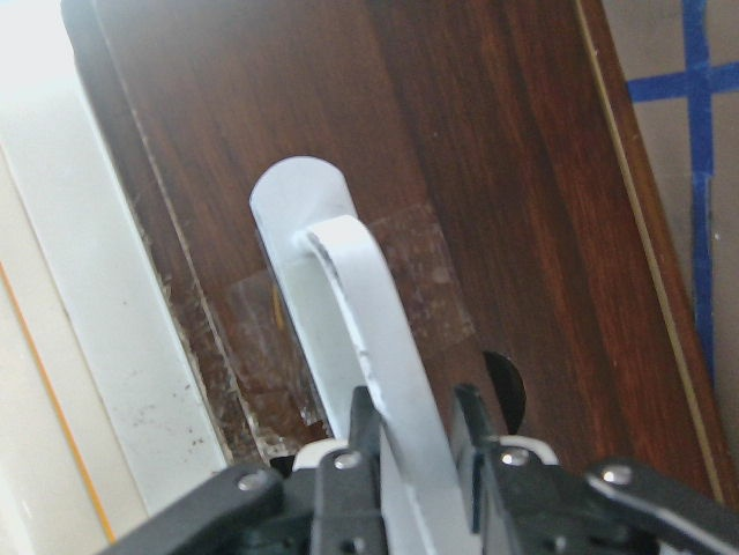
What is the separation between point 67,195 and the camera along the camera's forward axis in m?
0.167

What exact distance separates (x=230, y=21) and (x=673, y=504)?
183mm

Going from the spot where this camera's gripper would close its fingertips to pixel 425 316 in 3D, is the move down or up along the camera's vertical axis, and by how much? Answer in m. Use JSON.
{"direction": "up", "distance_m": 0.023}

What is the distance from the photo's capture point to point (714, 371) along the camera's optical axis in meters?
0.244

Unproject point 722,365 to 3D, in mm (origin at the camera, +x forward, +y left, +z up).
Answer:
(239, -153, -40)

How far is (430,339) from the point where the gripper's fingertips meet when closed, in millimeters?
46

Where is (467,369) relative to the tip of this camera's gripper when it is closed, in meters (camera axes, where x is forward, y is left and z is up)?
(0.047, -0.022, 0.003)

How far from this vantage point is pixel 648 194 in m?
0.236

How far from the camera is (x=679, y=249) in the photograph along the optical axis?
9.35 inches

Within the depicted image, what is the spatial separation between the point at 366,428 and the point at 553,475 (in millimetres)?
42

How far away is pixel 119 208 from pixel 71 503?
0.302 ft

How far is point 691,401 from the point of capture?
9.54 inches

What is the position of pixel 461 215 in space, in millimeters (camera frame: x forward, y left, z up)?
(208, -32, 23)

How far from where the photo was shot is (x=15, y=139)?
0.163 metres

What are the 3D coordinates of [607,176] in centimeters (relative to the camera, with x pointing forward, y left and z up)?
(23.0, -9.8, 4.2)

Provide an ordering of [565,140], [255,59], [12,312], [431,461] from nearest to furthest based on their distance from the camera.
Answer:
[431,461], [12,312], [255,59], [565,140]

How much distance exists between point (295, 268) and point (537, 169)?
113 mm

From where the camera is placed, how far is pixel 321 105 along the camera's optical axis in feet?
0.624

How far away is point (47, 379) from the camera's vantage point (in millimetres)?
164

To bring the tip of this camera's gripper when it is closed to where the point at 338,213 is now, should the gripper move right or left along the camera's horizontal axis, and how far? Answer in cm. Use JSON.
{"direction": "left", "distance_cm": 2.4}

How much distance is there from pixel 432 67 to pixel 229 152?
0.084 metres

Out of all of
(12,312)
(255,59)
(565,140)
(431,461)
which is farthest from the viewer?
(565,140)

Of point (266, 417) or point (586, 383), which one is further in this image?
point (586, 383)

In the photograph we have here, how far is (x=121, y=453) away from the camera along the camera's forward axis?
170mm

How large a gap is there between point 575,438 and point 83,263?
0.195 m

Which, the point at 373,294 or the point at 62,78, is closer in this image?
the point at 373,294

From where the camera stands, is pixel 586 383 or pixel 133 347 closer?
pixel 133 347
